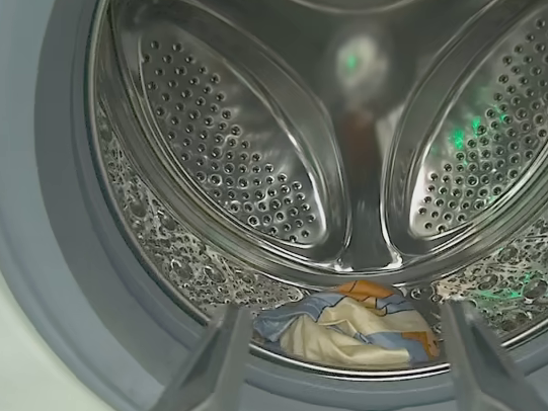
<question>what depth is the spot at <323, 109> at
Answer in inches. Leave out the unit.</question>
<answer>19.9</answer>
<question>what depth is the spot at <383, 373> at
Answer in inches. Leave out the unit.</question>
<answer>12.3</answer>
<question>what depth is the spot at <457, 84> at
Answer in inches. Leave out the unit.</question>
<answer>19.2</answer>
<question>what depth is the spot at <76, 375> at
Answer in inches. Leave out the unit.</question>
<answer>8.3</answer>
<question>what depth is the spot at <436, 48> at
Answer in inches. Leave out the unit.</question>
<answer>18.5</answer>
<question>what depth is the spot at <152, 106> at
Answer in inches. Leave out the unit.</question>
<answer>20.8</answer>
